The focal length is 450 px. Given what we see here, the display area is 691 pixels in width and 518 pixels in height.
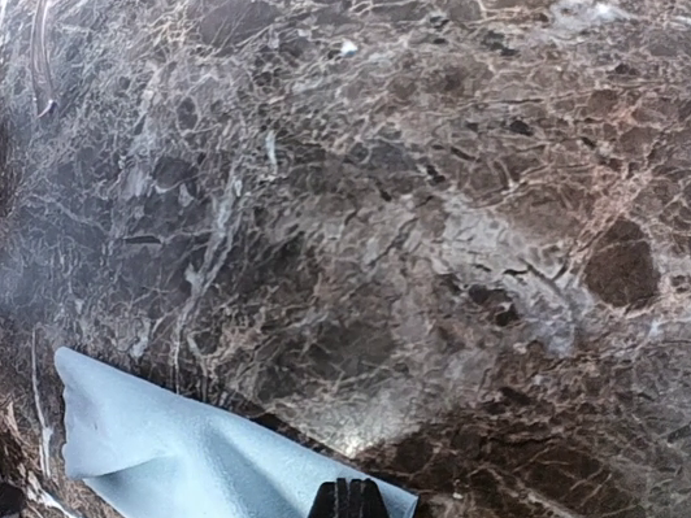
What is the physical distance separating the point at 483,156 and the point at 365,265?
3.4cm

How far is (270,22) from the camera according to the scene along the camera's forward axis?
4.34 inches

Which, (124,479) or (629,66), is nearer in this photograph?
(629,66)

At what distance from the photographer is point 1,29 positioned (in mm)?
202

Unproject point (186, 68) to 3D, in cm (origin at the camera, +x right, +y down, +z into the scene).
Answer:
(-4.9, -5.9, 12.2)

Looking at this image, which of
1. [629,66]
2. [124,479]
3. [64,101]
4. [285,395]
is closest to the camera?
[629,66]

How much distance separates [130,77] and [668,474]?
190 mm

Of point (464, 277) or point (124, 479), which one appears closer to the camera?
point (464, 277)

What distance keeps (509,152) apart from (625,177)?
24 mm

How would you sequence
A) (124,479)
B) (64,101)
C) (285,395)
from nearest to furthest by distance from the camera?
(285,395)
(124,479)
(64,101)

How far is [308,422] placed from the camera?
0.334ft

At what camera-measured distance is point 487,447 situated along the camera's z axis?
0.084 metres

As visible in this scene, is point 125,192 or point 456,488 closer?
point 456,488

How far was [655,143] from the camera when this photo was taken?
0.072 m

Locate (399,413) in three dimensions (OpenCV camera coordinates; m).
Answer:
(0.012, 0.034, 0.093)

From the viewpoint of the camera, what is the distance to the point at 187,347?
0.118 m

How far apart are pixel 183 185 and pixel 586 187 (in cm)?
10.3

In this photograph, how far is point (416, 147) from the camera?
0.093 meters

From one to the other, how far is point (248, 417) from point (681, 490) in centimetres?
10.5

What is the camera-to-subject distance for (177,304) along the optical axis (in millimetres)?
120

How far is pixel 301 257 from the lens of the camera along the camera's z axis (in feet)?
0.340

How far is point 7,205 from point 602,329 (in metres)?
0.239

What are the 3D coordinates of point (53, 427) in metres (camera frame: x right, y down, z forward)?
(-0.124, 0.071, 0.152)
